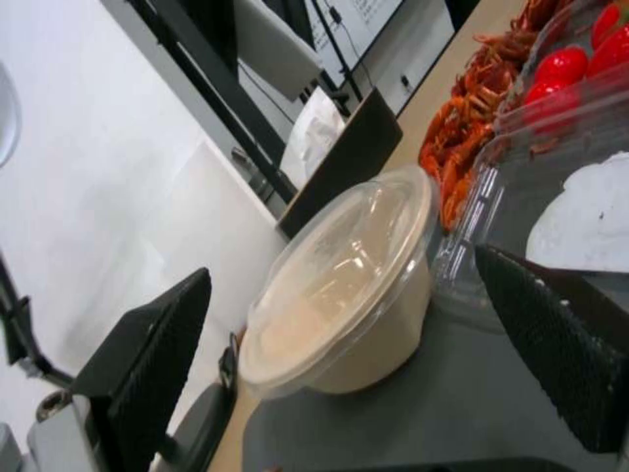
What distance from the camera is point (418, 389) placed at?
177 millimetres

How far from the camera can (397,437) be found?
0.168 m

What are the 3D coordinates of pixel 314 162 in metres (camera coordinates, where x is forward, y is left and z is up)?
(0.589, 0.000, 0.109)

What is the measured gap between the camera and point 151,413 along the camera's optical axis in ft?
0.264

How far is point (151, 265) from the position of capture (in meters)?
0.610

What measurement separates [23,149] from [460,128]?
2.221 feet

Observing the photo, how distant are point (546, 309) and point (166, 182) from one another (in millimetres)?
610

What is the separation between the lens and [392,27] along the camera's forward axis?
257.6cm

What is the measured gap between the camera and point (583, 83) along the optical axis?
20.8 cm

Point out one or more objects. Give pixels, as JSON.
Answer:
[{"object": "beige bowl", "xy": [347, 287]}]

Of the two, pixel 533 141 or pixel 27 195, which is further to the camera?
pixel 27 195

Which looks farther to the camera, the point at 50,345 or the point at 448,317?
the point at 50,345

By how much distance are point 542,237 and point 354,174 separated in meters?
0.394

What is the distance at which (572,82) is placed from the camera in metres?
0.224

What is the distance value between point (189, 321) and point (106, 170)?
0.591 m

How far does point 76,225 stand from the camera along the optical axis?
576 millimetres

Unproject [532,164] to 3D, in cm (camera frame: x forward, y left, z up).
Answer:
(22.1, -15.3, 4.1)

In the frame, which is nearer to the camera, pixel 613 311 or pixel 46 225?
pixel 613 311
